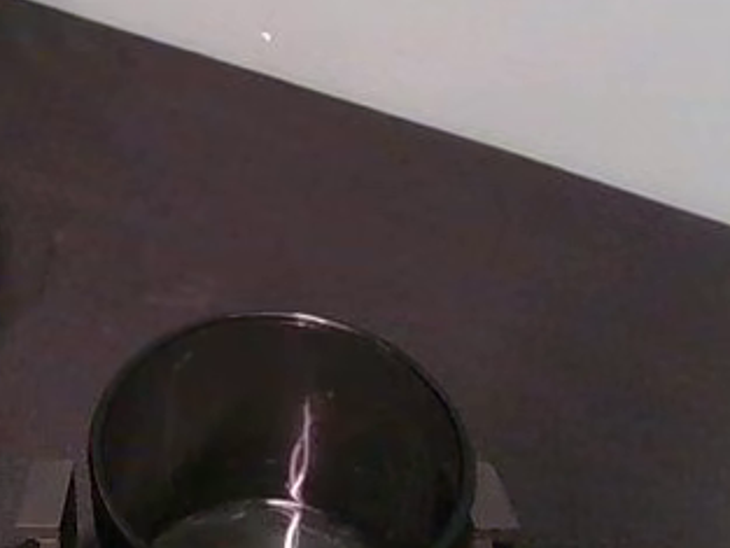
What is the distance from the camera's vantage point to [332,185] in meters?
0.333

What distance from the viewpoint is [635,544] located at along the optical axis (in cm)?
22.9

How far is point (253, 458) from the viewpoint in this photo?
0.199 m

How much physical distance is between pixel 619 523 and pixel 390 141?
0.583 ft

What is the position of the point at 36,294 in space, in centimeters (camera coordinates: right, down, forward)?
(-10.0, 0.7, 27.0)

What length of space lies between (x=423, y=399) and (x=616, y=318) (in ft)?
0.419

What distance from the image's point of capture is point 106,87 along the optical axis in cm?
37.4

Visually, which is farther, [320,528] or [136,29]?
[136,29]

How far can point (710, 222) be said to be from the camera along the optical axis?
340 mm

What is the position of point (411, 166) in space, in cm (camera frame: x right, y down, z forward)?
(1.7, -4.0, 34.8)

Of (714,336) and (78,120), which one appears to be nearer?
(714,336)

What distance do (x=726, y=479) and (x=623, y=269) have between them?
0.083 meters

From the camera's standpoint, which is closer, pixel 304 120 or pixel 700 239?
pixel 700 239

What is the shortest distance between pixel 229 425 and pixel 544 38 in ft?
0.676

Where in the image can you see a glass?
(281, 462)

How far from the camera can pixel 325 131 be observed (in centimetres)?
36.3

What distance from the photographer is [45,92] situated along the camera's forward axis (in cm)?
36.8

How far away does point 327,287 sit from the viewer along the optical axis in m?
0.289
